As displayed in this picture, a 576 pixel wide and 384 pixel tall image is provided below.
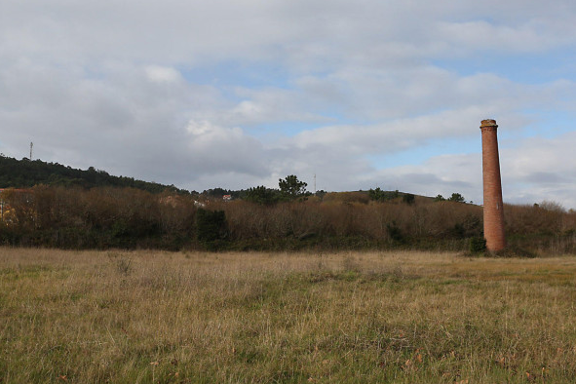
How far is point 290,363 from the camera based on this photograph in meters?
7.21

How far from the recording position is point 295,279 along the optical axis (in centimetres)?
1597

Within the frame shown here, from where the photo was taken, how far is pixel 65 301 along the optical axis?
11718mm

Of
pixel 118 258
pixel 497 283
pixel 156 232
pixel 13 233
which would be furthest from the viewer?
pixel 156 232

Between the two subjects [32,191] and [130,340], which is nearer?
[130,340]

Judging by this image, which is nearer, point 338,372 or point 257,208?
point 338,372

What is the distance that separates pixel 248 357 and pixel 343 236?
1524 inches

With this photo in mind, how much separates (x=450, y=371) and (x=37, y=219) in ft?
135

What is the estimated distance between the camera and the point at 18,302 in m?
11.4

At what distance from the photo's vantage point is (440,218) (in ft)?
165

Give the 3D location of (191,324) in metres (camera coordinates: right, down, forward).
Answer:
(-1.74, 2.37, 9.10)

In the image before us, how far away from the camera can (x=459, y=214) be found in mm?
50971

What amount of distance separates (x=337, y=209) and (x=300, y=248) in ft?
40.3

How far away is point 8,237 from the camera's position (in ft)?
123

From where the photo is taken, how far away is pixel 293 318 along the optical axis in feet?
33.4

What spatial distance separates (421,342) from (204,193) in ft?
172

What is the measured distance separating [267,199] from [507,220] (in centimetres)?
2512

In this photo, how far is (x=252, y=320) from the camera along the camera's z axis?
9865 mm

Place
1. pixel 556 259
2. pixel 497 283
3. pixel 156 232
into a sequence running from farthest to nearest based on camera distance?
pixel 156 232
pixel 556 259
pixel 497 283

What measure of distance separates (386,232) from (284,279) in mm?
33124

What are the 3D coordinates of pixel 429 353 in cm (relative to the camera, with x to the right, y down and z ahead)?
(207, 238, 776)

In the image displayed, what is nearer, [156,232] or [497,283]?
[497,283]

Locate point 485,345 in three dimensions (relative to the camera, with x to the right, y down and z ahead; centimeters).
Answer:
(305, 237, 819)
